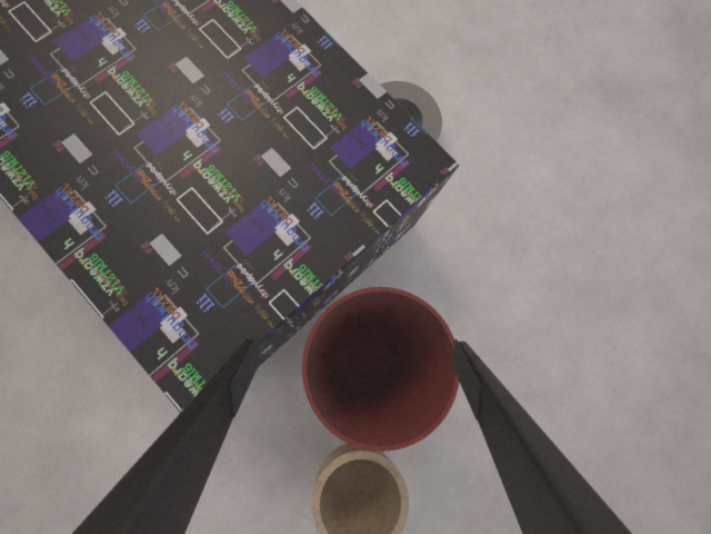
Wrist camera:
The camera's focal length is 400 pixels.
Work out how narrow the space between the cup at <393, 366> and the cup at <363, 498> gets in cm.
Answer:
1.6
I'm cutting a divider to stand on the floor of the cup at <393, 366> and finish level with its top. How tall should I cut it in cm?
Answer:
9.5
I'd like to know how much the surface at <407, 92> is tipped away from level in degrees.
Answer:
1
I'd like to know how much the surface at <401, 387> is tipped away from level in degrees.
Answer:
82
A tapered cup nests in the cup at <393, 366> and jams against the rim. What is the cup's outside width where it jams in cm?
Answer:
6.2
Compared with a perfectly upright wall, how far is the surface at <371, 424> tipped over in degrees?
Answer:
6
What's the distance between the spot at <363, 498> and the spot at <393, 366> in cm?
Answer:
8.1
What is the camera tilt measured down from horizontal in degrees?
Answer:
78
